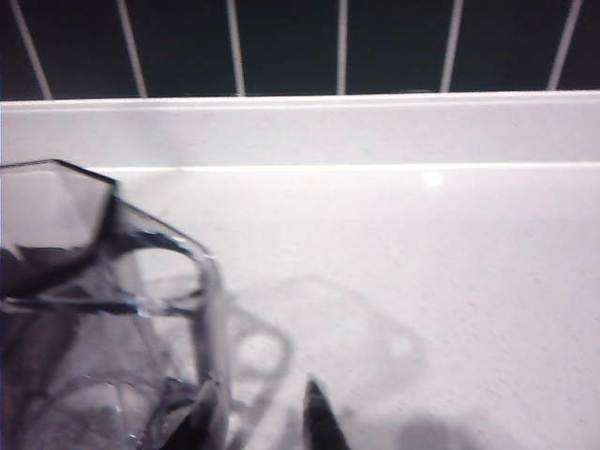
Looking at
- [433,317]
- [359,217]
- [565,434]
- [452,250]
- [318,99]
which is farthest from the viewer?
[318,99]

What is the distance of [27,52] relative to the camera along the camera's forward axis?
0.32 metres

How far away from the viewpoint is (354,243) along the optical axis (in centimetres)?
26.6

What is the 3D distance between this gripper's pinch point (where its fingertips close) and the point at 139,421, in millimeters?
107

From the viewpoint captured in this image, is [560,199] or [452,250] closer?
[452,250]

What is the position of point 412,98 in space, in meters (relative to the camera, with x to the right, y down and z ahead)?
(0.080, -0.093, 0.318)

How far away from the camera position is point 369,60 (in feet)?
1.02

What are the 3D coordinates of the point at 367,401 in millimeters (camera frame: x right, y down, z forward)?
(26, 74, 178)

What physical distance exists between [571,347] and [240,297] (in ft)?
0.53

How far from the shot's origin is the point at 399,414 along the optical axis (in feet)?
0.57

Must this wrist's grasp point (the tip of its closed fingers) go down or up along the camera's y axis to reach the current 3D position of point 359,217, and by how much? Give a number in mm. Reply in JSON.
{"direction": "up", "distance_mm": 41}

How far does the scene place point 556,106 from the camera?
0.31m

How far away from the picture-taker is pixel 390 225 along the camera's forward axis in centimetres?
28.0

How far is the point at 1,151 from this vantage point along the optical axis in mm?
354

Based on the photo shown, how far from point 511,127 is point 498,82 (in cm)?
3.4

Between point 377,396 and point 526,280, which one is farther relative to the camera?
point 526,280

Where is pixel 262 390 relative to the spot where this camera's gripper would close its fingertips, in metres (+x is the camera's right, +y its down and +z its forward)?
(-0.010, 0.035, 0.088)

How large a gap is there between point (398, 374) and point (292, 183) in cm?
18.1

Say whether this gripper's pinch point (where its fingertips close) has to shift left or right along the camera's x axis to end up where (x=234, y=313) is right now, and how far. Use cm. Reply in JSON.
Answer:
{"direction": "left", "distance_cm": 2.8}

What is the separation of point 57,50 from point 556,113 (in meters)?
0.37

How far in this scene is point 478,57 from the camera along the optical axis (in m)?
0.30

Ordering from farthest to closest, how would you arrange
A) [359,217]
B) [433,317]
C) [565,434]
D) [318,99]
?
[318,99] > [359,217] > [433,317] > [565,434]

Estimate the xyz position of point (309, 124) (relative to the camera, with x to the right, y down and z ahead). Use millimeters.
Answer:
(3, -76, 326)

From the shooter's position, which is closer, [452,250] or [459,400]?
[459,400]

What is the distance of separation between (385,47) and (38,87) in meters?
0.27

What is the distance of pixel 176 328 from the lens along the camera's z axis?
21.5cm

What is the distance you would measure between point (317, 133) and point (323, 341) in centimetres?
17.8
